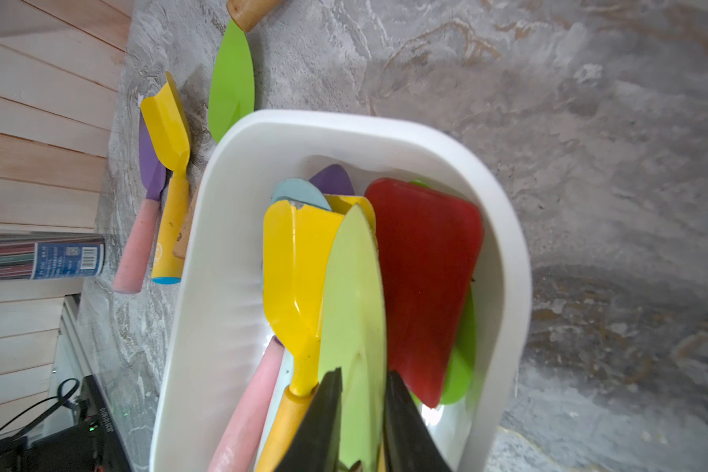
Does the direction the gripper faces take it within 5 cm of the white storage box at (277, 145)? (yes/no) Answer: no
How far forward must the end effector still travel before its fingertips come level with the yellow shovel at (167, 124)? Answer in a sentence. Answer: The yellow shovel at (167, 124) is 24.4 cm ahead.
With respect to the gripper, is the yellow shovel at (167, 124) located on the left or on the right? Tell me briefly. Answer: Left, as far as I can tell.
